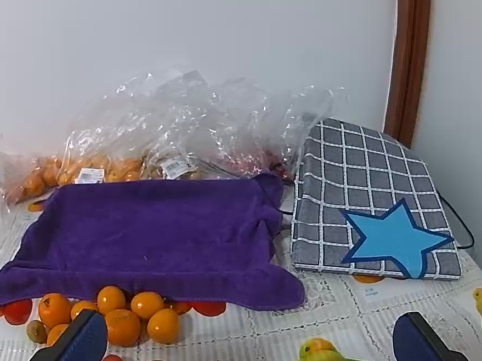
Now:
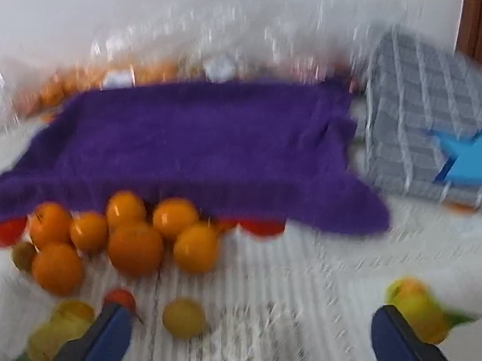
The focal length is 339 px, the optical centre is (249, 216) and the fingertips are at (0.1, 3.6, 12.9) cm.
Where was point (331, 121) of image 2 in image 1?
[261, 219]
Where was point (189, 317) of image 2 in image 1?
out of view
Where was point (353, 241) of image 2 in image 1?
[276, 314]
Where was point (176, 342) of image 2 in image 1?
out of view
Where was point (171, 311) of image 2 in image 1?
out of view
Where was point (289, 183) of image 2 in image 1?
[227, 274]
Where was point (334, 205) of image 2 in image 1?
[259, 291]
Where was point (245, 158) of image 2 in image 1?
[195, 253]
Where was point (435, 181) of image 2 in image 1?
[343, 260]
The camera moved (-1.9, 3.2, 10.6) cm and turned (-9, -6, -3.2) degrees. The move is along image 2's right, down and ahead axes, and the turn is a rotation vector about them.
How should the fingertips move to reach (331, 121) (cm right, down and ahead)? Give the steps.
Same point in image 1: (261, 219)
Lens distortion: too large to triangulate
Depth by eye ~ 32.4 cm
Right of the camera ~ 8.2 cm
Down from the camera ~ -9.5 cm
Offset = (right, down, depth) - fingertips = (8.2, -9.5, 32.4) - (0.1, 3.6, 12.9) = (8.1, -13.1, 19.5) cm
Between the fingers? no
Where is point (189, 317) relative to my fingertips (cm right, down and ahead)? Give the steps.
Same point in image 1: out of view, so can't triangulate
Depth by eye ~ 19.8 cm
Right of the camera ~ -3.6 cm
Down from the camera ~ 6.2 cm
Offset = (right, down, depth) - fingertips = (-3.6, 6.2, 19.8) - (0.1, 3.6, 12.9) = (-3.7, 2.6, 6.9) cm
Between the fingers? no
